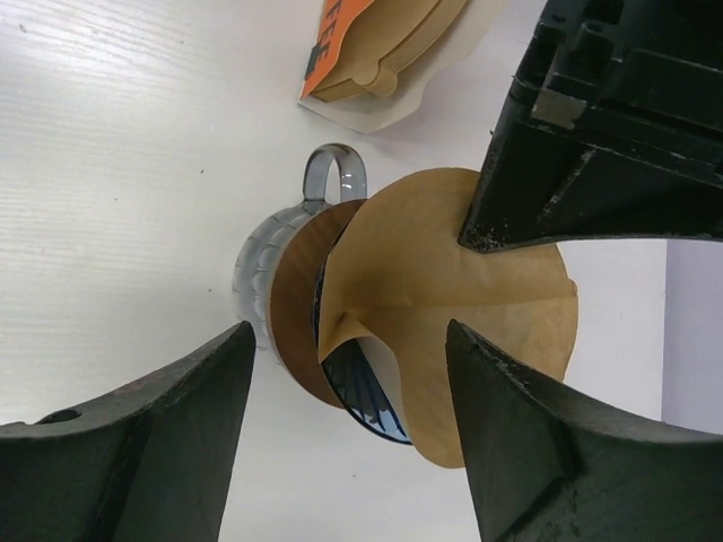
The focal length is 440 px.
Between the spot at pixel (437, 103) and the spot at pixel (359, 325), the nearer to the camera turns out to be the spot at pixel (359, 325).
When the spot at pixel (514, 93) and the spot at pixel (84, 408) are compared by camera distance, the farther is the spot at pixel (514, 93).
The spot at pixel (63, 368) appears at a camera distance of 24cm.
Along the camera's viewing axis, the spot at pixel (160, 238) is 26cm out.
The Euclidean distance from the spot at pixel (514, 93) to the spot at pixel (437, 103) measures 26cm.
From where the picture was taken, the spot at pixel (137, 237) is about 26cm away.
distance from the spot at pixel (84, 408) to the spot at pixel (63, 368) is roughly 20cm
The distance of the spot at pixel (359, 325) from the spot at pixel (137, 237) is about 18cm.
